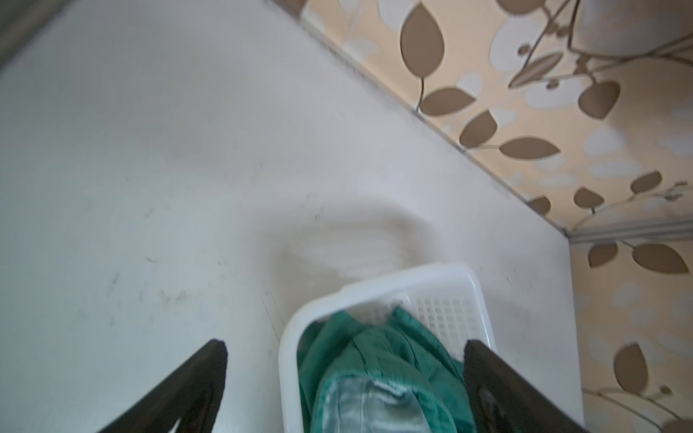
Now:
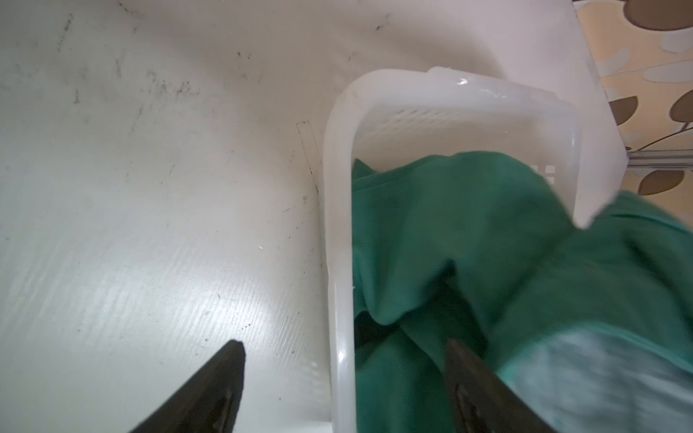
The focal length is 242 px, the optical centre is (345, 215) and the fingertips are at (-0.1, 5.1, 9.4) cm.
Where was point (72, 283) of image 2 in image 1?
out of view
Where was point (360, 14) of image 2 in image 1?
[302, 213]
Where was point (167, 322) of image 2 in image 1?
out of view
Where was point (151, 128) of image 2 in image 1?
[157, 329]
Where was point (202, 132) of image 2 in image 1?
[192, 321]
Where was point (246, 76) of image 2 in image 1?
[224, 275]
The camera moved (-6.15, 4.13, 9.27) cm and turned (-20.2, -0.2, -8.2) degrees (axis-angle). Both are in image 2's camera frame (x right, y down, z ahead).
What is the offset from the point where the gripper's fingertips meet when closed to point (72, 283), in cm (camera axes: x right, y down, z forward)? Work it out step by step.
In image 1: out of view, so can't triangulate
Estimated depth ≈ 14.7 cm
Right of the camera ≈ -16.7 cm
Down from the camera ≈ 3.8 cm
Offset = (right, down, depth) − fingertips = (-16.7, 3.8, 14.7) − (-0.1, 5.1, 9.4) = (-16.6, -1.3, 5.3) cm
Between the fingers? no
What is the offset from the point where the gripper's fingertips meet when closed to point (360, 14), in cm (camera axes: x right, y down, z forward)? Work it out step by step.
In image 1: (302, 213)
Lens distortion: small, but non-square pixels can throw off triangulation
Estimated depth ≈ 21.0 cm
Right of the camera ≈ 1.3 cm
Down from the camera ≈ -16.3 cm
Offset = (right, down, depth) − fingertips = (1.3, -16.3, 21.0) − (-0.1, 5.1, 9.4) = (1.4, -21.4, 11.6) cm
Between the fingers? no
